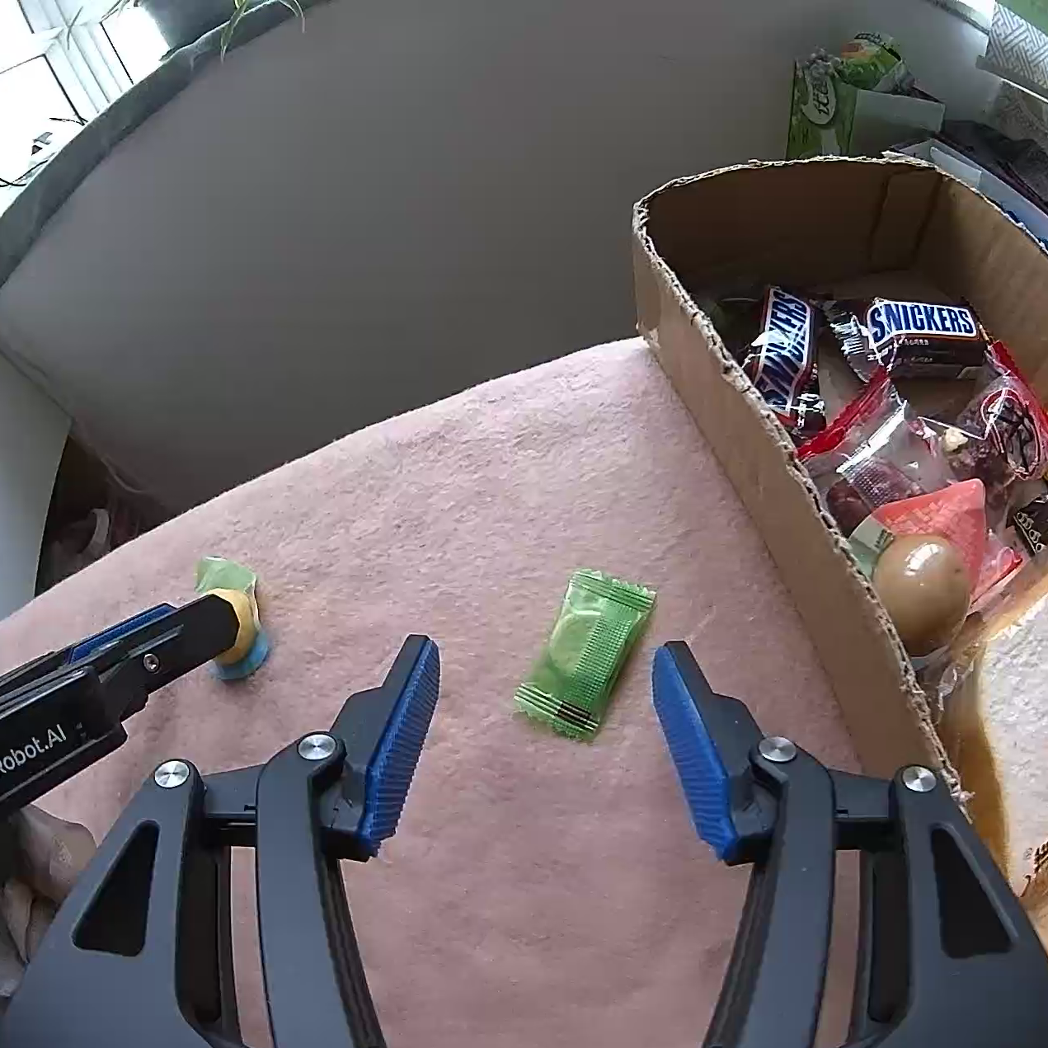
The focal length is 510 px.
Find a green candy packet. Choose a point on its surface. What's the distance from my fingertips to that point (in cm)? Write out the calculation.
Where the fingertips would meet: pixel (544, 661), depth: about 12.9 cm
Green candy packet: pixel (603, 612), depth: about 14.5 cm
Forward = object depth - fingertip depth = 14.5 - 12.9 = 1.6 cm
Right of the fingertips: about 1.7 cm
Down from the fingertips: about -1.0 cm
Total distance = sqrt(forward^2 + right^2 + down^2) = sqrt(1.6^2 + 1.7^2 + (-1.0)^2) = 2.5 cm
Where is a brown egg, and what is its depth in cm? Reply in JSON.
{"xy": [919, 578], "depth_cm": 9.0}
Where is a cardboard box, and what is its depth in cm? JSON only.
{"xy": [897, 228], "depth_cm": 16.2}
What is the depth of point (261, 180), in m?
0.39
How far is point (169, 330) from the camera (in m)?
0.49
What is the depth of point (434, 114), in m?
0.40
